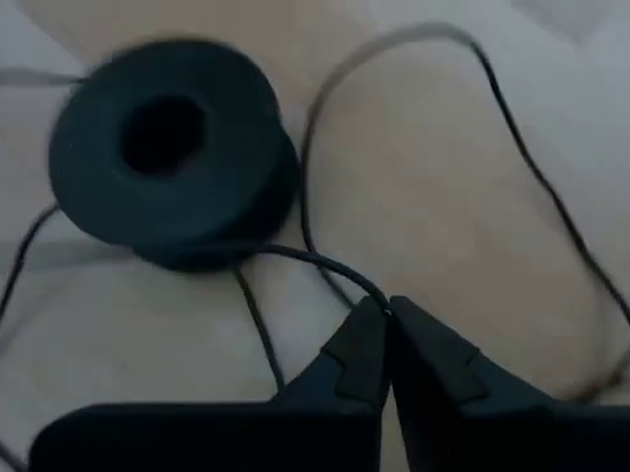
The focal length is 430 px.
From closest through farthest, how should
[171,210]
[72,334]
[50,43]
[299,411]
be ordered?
[299,411] < [171,210] < [72,334] < [50,43]

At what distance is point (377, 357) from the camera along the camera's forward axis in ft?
0.231

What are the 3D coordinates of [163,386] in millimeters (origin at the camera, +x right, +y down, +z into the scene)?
(-48, 48, 138)

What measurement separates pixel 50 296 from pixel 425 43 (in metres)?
0.163

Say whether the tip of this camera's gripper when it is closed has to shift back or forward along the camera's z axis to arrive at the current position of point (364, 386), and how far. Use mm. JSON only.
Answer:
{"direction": "back", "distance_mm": 48}

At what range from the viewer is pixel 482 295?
0.436ft

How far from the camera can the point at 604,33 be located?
0.497ft

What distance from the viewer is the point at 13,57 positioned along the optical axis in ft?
0.593

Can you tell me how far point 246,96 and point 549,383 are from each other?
4.88 inches

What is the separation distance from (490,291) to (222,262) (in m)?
0.088

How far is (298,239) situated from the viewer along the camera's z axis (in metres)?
0.145

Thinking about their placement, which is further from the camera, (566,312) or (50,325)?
(50,325)

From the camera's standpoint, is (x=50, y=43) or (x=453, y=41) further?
(x=50, y=43)

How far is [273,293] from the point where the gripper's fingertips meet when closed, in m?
0.046

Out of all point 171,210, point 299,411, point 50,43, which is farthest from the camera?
point 50,43

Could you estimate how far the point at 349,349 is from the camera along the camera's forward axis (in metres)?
0.073

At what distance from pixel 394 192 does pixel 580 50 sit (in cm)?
9.0

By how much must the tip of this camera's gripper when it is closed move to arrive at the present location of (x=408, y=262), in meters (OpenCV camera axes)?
(0.012, -0.010, 0.031)

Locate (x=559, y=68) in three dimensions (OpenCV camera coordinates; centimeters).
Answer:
(9.0, -6.2, 15.0)

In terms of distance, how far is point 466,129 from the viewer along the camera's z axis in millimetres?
148

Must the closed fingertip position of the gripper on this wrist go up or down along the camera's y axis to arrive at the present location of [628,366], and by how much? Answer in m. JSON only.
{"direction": "down", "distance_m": 0.021}

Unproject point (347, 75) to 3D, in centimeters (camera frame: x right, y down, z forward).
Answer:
(1.2, -6.1, 16.0)

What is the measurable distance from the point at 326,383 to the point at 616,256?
0.119 m

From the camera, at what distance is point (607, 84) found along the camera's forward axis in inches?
5.75

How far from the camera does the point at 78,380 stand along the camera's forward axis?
0.467ft

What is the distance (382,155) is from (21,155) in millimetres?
135
